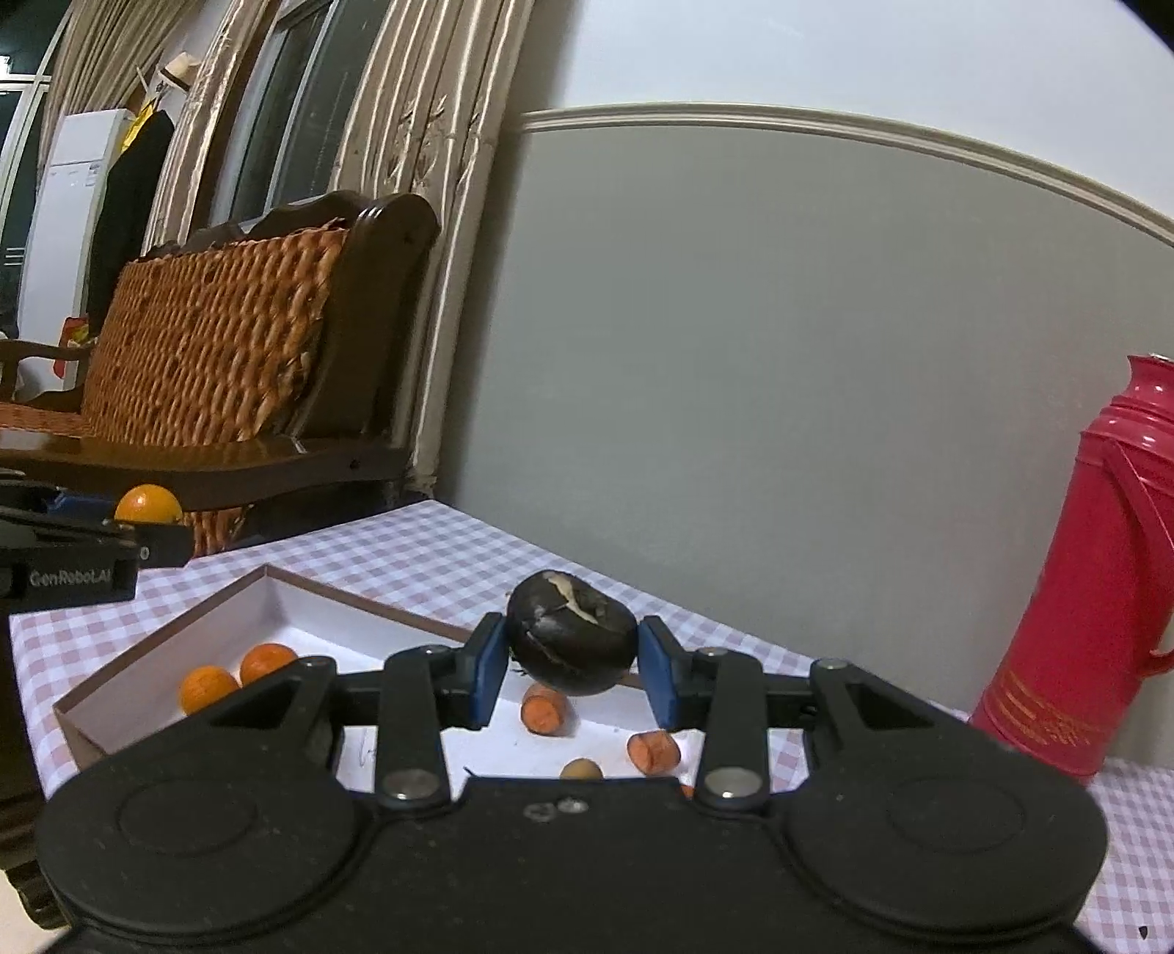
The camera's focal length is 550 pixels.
After exchanging the positions of the dark brown chestnut-like fruit @ (569,634) and the small round orange fruit @ (205,684), would the camera see the small round orange fruit @ (205,684) as the nearer of the two? -> yes
If a photographer sorted just the small round orange fruit @ (205,684) and the dark brown chestnut-like fruit @ (569,634) into near and far layers, would the small round orange fruit @ (205,684) go in the foreground or the background? -> the background
In image pixel coordinates, with x growing rightward, does the dark brown chestnut-like fruit @ (569,634) have a smaller x value than the lumpy orange-brown fruit @ (148,501)? -> no
From the camera, which is not to the left of the other, the dark brown chestnut-like fruit @ (569,634) or the small round orange fruit @ (205,684)? -> the dark brown chestnut-like fruit
